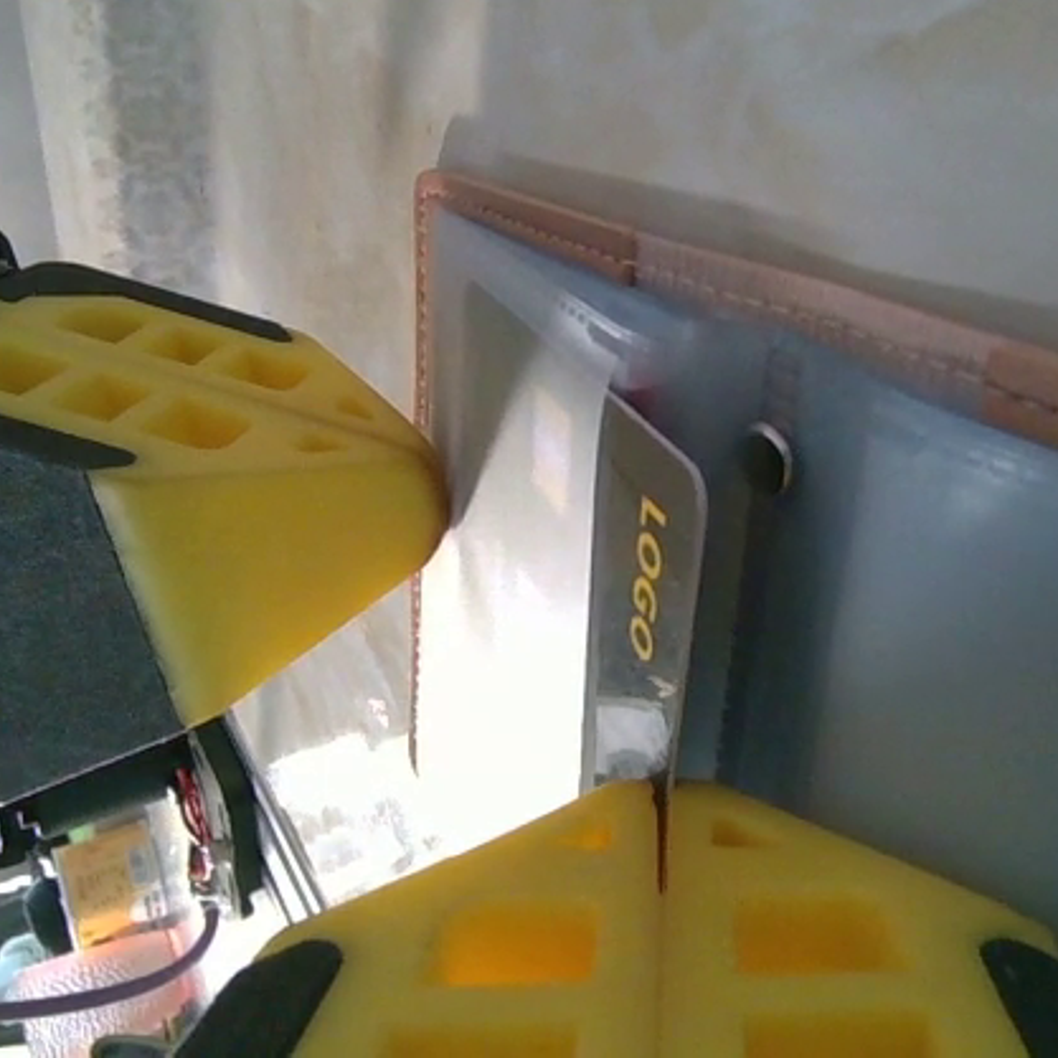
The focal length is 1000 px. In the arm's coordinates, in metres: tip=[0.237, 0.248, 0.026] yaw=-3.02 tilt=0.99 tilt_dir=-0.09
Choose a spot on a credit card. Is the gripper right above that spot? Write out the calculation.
Credit card: pixel (648, 567)
Spot straight below the gripper: (756, 794)
Offset right in the picture: about -0.005 m
Offset up in the picture: about 0.025 m
Picture right, in the arm's axes = (cos(yaw), sin(yaw)) = (cos(-3.02), sin(-3.02)) = (-0.993, -0.121)
Picture up, in the arm's axes = (-sin(yaw), cos(yaw)) = (0.121, -0.993)
Move = offset right * picture right + offset up * picture up = -0.005 * (-0.993, -0.121) + 0.025 * (0.121, -0.993) = (0.008, -0.024) m
Goal = tip + move = (0.237, 0.248) + (0.008, -0.024) = (0.245, 0.224) m
Distance to move = sqrt(0.008^2 + (-0.024)^2) = 0.025 m
Lined up (within 0.02 m)? 0.025 >= 0.02, so no
